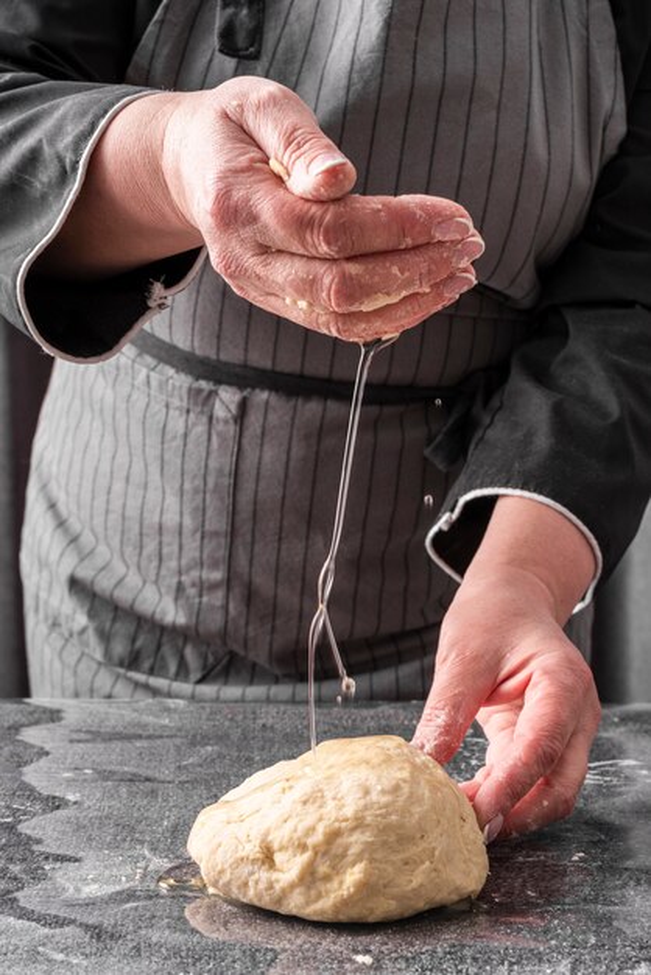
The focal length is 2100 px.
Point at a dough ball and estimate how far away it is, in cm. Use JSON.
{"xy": [344, 835], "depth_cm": 122.7}
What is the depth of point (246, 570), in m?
1.623
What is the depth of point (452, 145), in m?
1.518
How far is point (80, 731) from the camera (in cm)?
151.0
